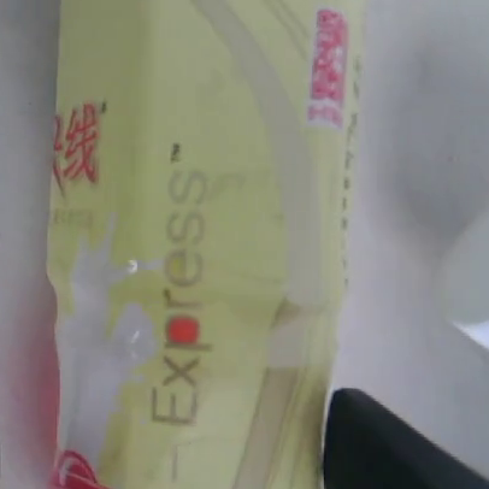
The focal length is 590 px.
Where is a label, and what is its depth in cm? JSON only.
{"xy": [192, 302], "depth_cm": 10.0}
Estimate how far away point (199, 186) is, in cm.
10.0
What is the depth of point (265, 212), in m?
0.102
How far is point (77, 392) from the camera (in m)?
0.113
